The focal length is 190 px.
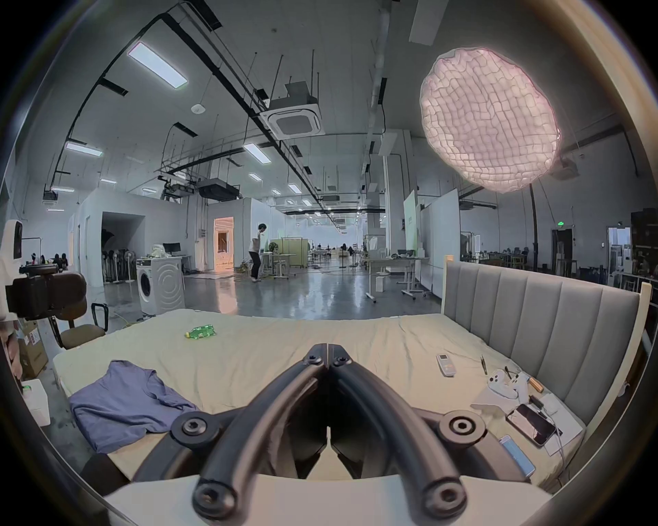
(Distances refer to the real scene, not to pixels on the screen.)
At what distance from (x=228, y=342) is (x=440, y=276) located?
3331 millimetres

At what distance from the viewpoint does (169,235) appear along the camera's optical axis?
5861 millimetres

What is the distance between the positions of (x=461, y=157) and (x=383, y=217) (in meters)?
6.905

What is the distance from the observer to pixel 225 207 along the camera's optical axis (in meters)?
7.069

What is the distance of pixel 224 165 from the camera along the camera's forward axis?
647.9 centimetres

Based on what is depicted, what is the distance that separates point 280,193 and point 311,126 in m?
5.127

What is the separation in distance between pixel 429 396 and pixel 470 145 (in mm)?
1246

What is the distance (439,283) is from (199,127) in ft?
26.685

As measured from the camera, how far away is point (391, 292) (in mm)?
3878

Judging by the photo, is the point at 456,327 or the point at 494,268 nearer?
the point at 494,268

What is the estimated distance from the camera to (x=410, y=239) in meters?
4.145

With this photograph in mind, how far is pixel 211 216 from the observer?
7.034 meters

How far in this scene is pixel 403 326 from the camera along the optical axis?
100.4cm

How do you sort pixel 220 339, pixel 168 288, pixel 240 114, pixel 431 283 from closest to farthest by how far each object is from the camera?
pixel 220 339 → pixel 168 288 → pixel 431 283 → pixel 240 114

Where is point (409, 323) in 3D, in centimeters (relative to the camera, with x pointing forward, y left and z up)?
(103.2, -46.4, -35.1)

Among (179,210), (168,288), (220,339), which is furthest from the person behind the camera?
(179,210)

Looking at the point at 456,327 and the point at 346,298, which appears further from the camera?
the point at 346,298

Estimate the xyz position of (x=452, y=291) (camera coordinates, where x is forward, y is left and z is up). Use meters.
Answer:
(1.011, -0.737, -0.168)

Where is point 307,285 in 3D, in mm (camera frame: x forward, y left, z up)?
(4920, 543, -558)

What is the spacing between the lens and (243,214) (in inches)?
278.95

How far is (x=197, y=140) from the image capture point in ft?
16.783

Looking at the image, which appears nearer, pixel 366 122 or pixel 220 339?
pixel 220 339

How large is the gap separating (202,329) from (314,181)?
27.595ft
